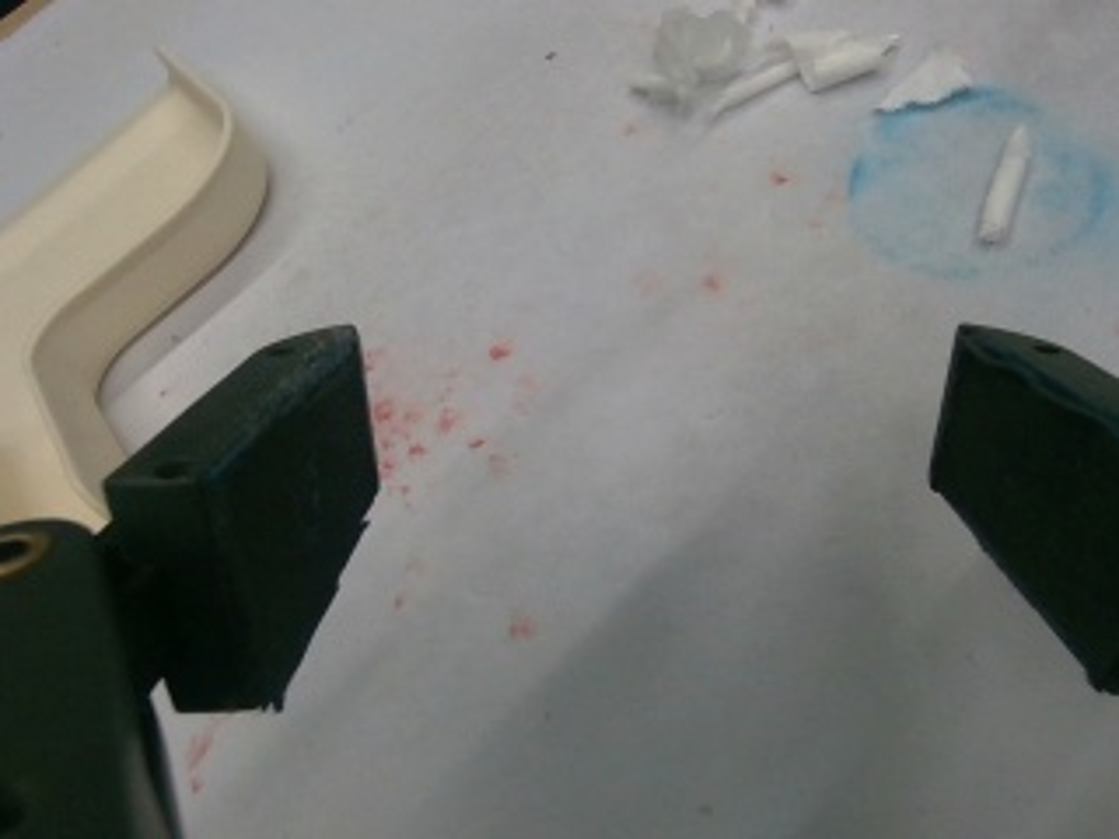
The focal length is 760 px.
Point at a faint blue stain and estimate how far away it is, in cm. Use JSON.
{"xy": [931, 148], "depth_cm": 15.2}
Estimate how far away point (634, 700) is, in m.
0.116
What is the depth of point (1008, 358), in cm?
8.9
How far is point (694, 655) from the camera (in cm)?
11.7
